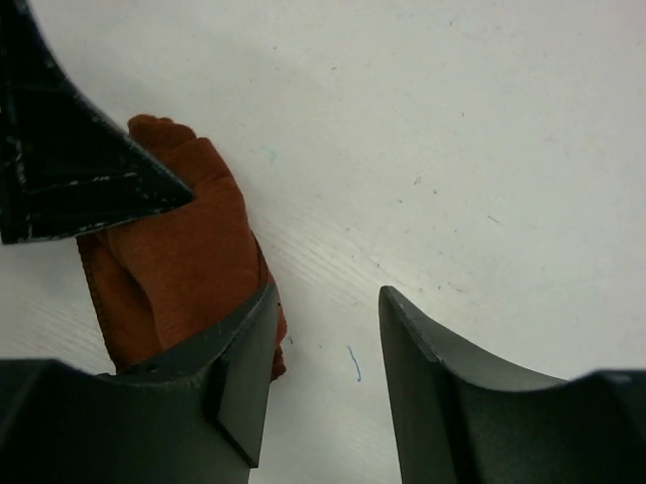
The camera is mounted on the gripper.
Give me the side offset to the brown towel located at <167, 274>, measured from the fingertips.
Roughly 0.083 metres to the left.
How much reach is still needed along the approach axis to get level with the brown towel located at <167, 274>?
It's 0.038 metres.
